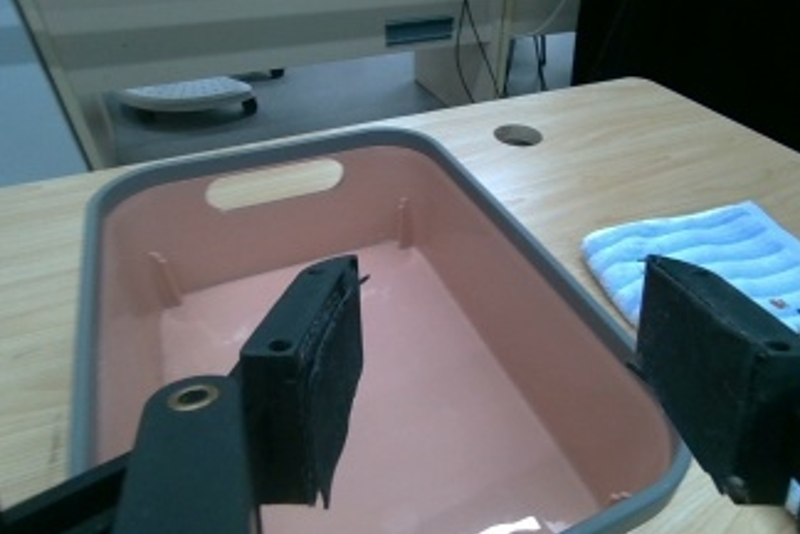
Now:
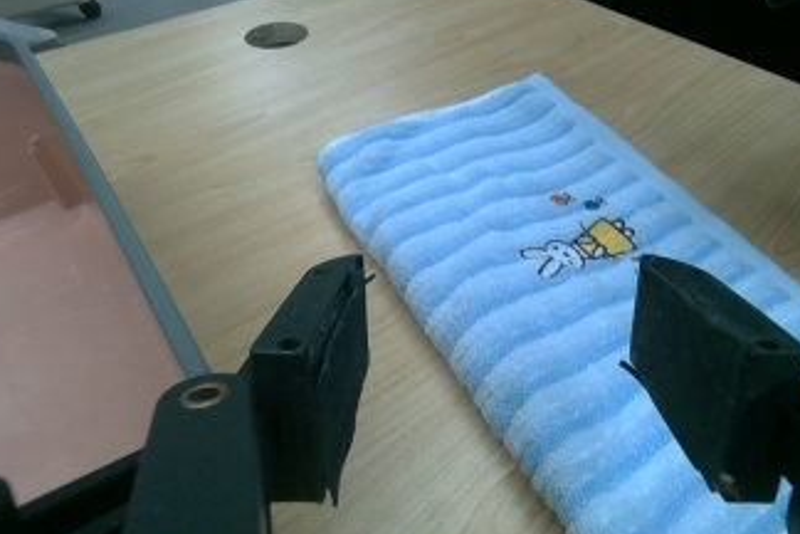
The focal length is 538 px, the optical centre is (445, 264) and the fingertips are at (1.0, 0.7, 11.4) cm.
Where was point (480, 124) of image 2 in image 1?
[705, 235]
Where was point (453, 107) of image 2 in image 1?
[682, 218]
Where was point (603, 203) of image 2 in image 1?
out of view
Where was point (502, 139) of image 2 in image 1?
[724, 249]
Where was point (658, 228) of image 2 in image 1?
out of view
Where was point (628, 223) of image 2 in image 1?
out of view
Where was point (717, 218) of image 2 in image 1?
out of view
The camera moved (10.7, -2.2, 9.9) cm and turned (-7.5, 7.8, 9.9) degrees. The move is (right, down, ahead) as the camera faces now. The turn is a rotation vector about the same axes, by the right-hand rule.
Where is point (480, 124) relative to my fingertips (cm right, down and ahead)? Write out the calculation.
In image 1: (705, 235)
Lens distortion: small
Without the rotation = (705, 235) rotated by (7.5, -7.8, -9.9) degrees = (610, 130)
Disparity in x = 610 - 480 = 130 px
Pixels from centre = 610 - 445 = 165 px
Depth = (focal length × move right - pixels from centre × move ahead) / disparity = (538 × 10.7 - 165 × 9.9) / 130 = (5756.6 - 1633.5) / 130 = 4123.1 / 130 = 31.7 cm
Right of the camera = (x - centre x) × depth / focal length = (480 - 445) × 31.7 / 538 = 2.1 cm
Down from the camera = (y - centre y) × depth / focal length = (124 - 264) × 31.7 / 538 = -8.2 cm
Offset = (right, down, depth) - fingertips = (2.1, -8.2, 31.7) - (1.0, 0.7, 11.4) = (1.1, -8.9, 20.3) cm
If I closed now, would that point be between the fingertips? no
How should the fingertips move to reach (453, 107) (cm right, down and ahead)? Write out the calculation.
In image 1: (682, 218)
Lens distortion: small
Without the rotation = (682, 218) rotated by (7.5, -7.8, -9.9) degrees = (587, 117)
Disparity in x = 587 - 453 = 134 px
Pixels from centre = 587 - 445 = 142 px
Depth = (focal length × move right - pixels from centre × move ahead) / disparity = (538 × 10.7 - 142 × 9.9) / 134 = (5756.6 - 1405.8) / 134 = 4350.8 / 134 = 32.5 cm
Right of the camera = (x - centre x) × depth / focal length = (453 - 445) × 32.5 / 538 = 0.5 cm
Down from the camera = (y - centre y) × depth / focal length = (107 - 264) × 32.5 / 538 = -9.5 cm
Offset = (right, down, depth) - fingertips = (0.5, -9.5, 32.5) - (1.0, 0.7, 11.4) = (-0.5, -10.2, 21.1) cm
If I closed now, would that point be between the fingertips? no
